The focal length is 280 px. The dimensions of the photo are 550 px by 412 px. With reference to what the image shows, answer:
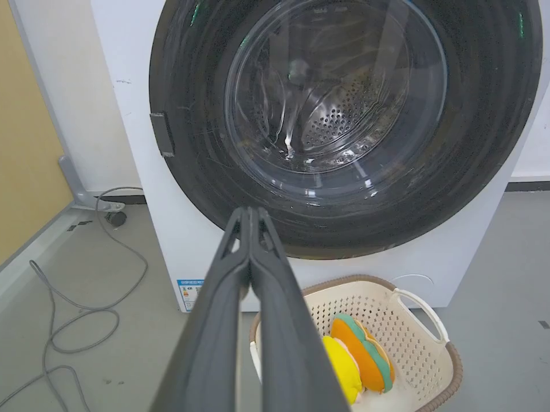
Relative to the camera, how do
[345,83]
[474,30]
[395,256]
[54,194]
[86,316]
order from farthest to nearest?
[54,194] → [86,316] → [395,256] → [345,83] → [474,30]

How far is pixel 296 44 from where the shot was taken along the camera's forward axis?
1.245ft

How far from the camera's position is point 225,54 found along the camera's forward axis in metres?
0.353

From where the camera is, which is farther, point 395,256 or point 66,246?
point 66,246

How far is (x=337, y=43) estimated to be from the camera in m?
0.383

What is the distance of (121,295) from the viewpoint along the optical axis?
0.743 metres

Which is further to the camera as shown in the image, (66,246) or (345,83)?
(66,246)

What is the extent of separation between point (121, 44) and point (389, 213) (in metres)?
0.459

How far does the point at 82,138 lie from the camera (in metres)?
0.937

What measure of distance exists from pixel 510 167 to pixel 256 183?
40.8 centimetres

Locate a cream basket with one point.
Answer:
(428, 320)

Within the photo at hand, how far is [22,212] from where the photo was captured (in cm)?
79.2

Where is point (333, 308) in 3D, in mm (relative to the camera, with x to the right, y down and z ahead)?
(118, 210, 585)

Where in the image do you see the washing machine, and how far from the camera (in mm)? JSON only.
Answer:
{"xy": [171, 229], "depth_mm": 508}

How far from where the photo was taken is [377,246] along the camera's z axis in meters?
0.486

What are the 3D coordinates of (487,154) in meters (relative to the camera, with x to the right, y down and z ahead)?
(0.292, -0.071, 0.393)

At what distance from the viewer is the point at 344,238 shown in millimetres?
482

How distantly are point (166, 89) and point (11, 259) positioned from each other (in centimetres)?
82.8

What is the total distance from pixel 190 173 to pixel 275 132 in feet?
0.508
